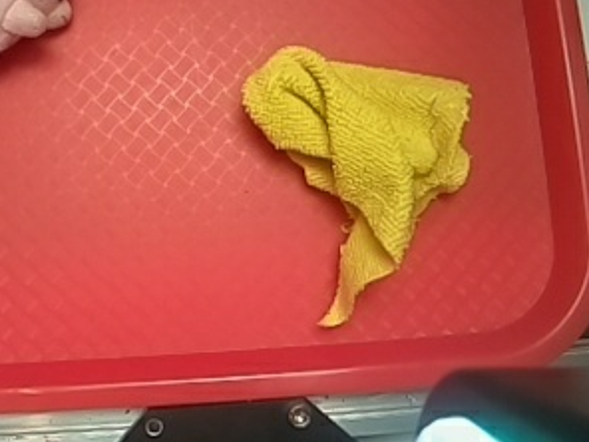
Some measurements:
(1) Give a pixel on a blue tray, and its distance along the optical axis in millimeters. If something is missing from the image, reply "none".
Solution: none
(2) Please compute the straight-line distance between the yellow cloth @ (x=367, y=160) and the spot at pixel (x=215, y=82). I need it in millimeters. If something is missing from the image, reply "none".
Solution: The distance is about 80 millimetres.
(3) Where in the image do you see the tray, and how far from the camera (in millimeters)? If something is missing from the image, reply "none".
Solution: (x=38, y=247), 293 millimetres
